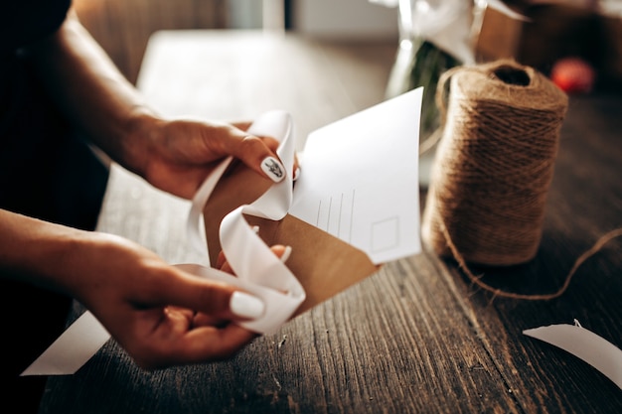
the spool of twine length (m):
0.16
the spool of twine width (real) (m):
0.09
